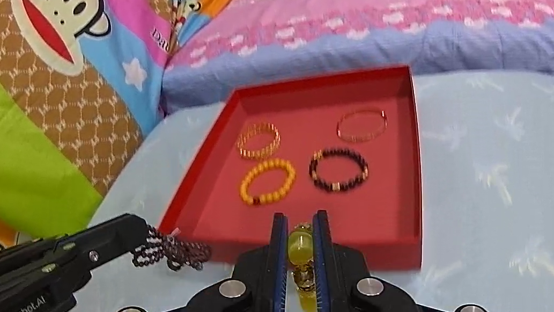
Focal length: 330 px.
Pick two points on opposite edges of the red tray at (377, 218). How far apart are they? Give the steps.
Physical size ≈ 24.9 cm
Edge pixels: (189, 168), (419, 168)
Size in pixels = 419 − 189 = 230 px
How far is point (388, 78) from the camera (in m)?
0.397
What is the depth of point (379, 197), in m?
0.310
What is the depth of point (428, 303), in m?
0.221
